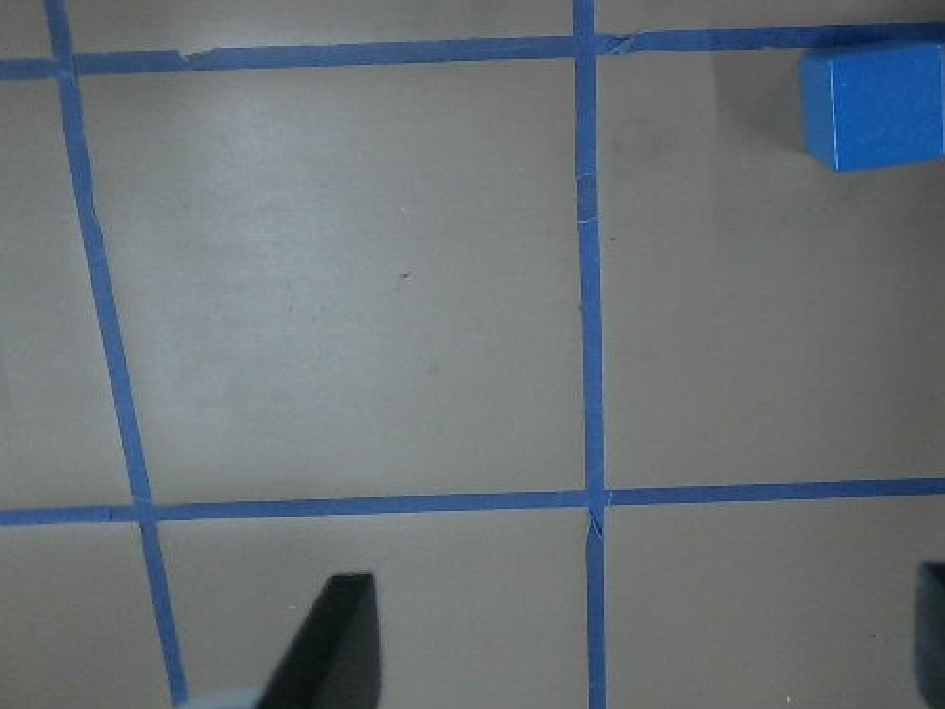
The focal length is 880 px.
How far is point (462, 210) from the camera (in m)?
0.44
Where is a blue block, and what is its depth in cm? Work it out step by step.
Position in the image: (873, 98)
Edge pixels: (869, 46), (880, 166)
Apparent size = √((880 - 869)² + (166 - 46)²) = 121 px
Actual size ≈ 5.1 cm
Distance = focal length × actual size / apparent size = 880 × 5.1 / 121 = 37.1 cm
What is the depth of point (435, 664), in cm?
51.0
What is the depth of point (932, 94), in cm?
37.3
